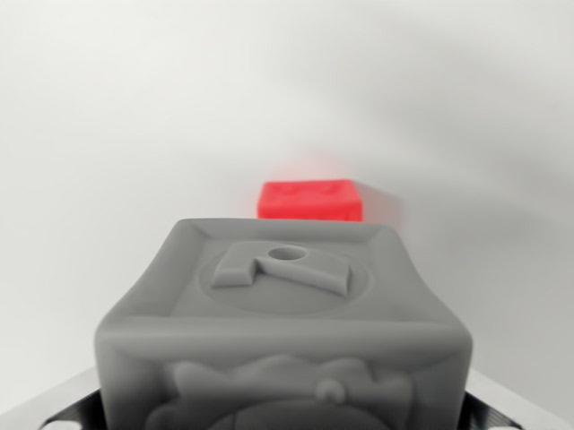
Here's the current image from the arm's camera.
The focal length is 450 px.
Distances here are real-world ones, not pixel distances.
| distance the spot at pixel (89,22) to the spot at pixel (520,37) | 23.9 centimetres |
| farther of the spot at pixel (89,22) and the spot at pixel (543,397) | The spot at pixel (543,397) |
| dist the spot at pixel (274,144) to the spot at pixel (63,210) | 13.7 centimetres |
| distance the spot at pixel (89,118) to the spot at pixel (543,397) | 35.0 centimetres |
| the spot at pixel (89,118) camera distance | 26.7 centimetres |
